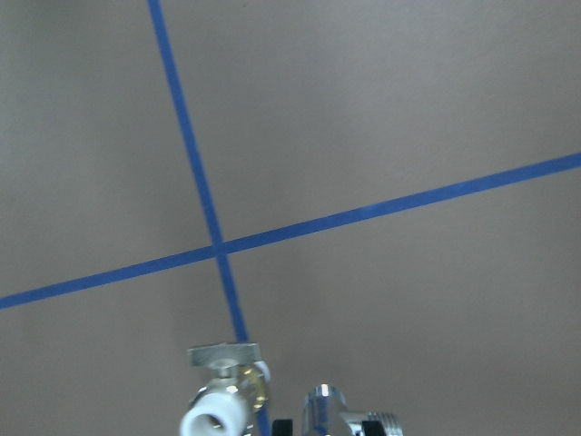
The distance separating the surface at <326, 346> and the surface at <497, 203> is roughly 6.6 inches.
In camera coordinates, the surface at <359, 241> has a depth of 12.7 inches.
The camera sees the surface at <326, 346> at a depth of 12.8 inches.
